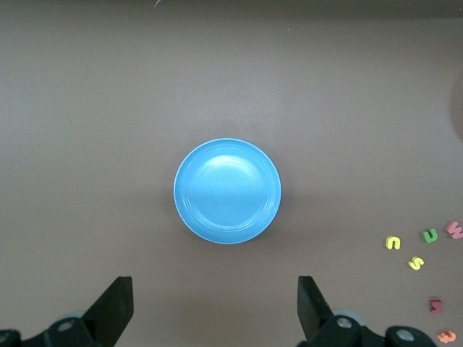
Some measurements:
[request] Any idea how wide the blue plate is?
[reply] 19.7 cm
[request] depth of the blue plate
[reply] 53.3 cm
